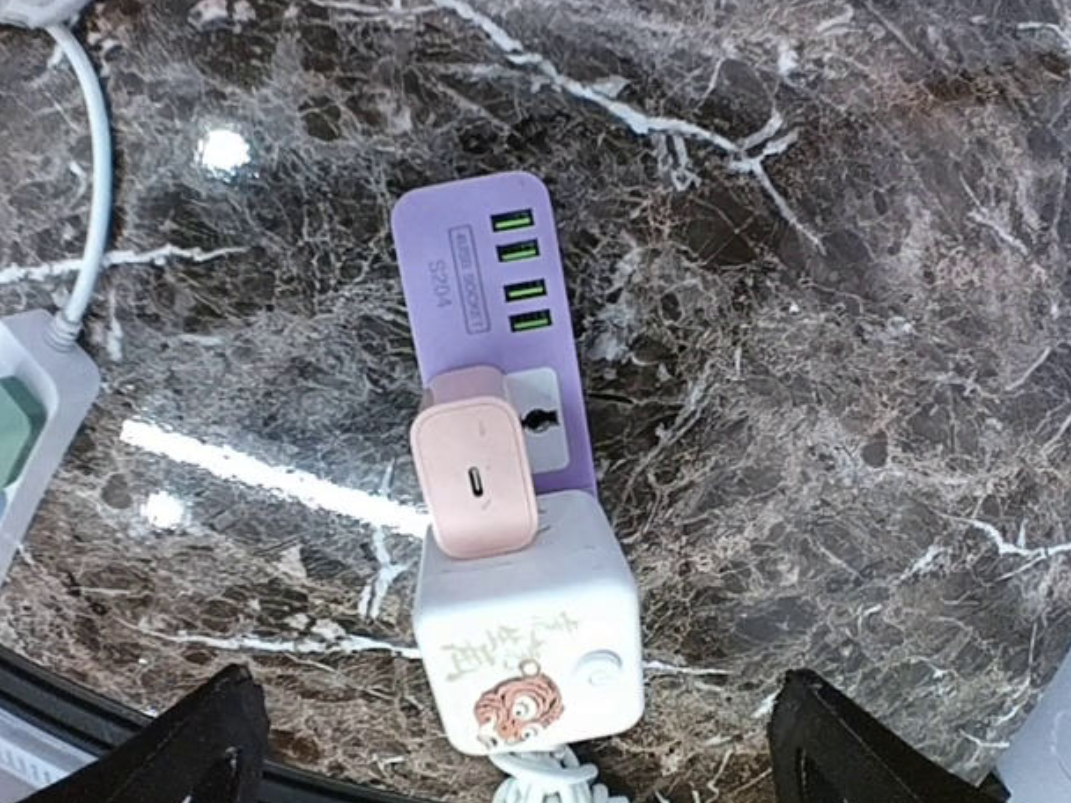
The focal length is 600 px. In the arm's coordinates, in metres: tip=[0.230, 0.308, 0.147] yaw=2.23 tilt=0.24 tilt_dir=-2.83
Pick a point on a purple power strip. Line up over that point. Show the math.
Purple power strip: pixel (451, 245)
Going straight down, the gripper lands at: (504, 572)
Offset right in the image ≈ -0.012 m
Offset up in the image ≈ 0.079 m
Image right, in the arm's axes = (cos(yaw), sin(yaw)) = (cos(2.23), sin(2.23)) = (-0.612, 0.790)
Image up, in the arm's axes = (-sin(yaw), cos(yaw)) = (-0.790, -0.612)
Move = offset right × image right + offset up × image up = -0.012 × (-0.612, 0.790) + 0.079 × (-0.790, -0.612) = (-0.055, -0.058) m
Goal = tip + move = (0.230, 0.308) + (-0.055, -0.058) = (0.175, 0.250) m
Distance to move = √((-0.055)² + (-0.058)²) = 0.080 m
Lined up to begin with (within 0.02 m)? 0.080 ≥ 0.02, so no
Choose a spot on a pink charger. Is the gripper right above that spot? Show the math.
Pink charger: pixel (467, 434)
Going straight down, the gripper lands at: (504, 572)
Offset right in the image ≈ -0.008 m
Offset up in the image ≈ 0.033 m
Image right, in the arm's axes = (cos(yaw), sin(yaw)) = (cos(2.23), sin(2.23)) = (-0.612, 0.790)
Image up, in the arm's axes = (-sin(yaw), cos(yaw)) = (-0.790, -0.612)
Move = offset right × image right + offset up × image up = -0.008 × (-0.612, 0.790) + 0.033 × (-0.790, -0.612) = (-0.021, -0.027) m
Goal = tip + move = (0.230, 0.308) + (-0.021, -0.027) = (0.209, 0.281) m
Distance to move = √((-0.021)² + (-0.027)²) = 0.034 m
Lined up (within 0.02 m)? 0.034 ≥ 0.02, so no
